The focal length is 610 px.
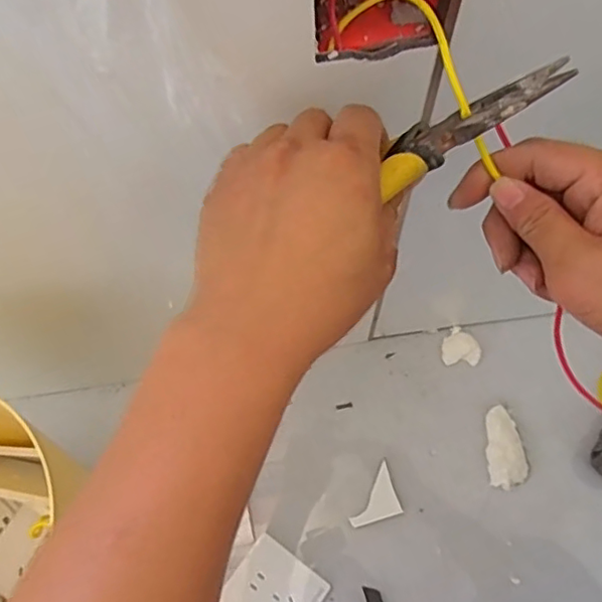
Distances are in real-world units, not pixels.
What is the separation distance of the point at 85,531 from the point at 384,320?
568 mm

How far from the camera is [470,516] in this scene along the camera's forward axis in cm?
66.1

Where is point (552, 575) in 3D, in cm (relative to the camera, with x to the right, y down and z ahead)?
(26.8, 29.2, 64.7)

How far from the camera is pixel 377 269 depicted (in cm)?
26.7

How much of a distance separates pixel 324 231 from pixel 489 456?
0.516 metres

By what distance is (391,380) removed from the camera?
718mm

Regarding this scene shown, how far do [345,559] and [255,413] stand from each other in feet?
1.583

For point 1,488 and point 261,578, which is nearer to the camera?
point 1,488

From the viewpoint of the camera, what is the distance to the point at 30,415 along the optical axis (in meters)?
0.726

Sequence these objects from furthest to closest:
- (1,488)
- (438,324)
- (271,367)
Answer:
(438,324), (1,488), (271,367)

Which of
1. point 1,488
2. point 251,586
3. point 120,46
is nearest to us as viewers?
point 120,46

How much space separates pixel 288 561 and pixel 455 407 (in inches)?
10.04

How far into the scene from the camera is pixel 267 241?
255 millimetres

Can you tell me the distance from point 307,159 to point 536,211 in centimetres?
11.6

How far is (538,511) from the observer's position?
2.216 ft

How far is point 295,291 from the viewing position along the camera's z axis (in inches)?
9.59

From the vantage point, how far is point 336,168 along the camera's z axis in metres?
0.257

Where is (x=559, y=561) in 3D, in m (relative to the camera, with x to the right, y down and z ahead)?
(0.278, 0.281, 0.655)

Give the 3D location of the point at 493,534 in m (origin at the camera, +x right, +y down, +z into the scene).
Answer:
(0.208, 0.252, 0.655)

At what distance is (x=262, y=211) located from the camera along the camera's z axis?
261 mm

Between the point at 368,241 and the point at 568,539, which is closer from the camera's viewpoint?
the point at 368,241

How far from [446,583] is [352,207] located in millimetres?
527

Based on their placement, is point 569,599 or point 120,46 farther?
point 569,599
